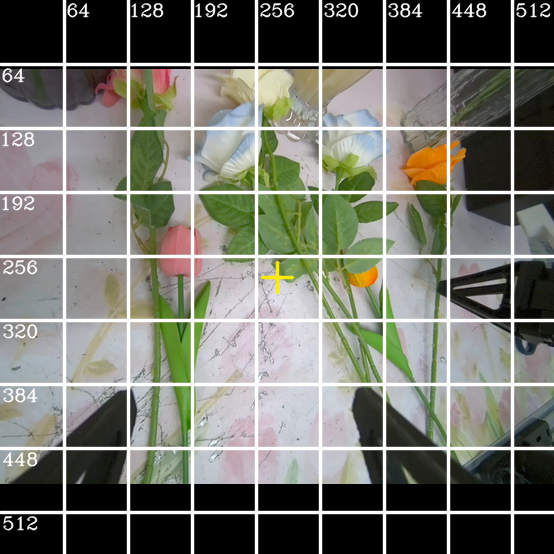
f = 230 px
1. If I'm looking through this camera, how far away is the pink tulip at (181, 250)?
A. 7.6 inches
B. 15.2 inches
A
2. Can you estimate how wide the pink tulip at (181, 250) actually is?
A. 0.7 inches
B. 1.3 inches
B
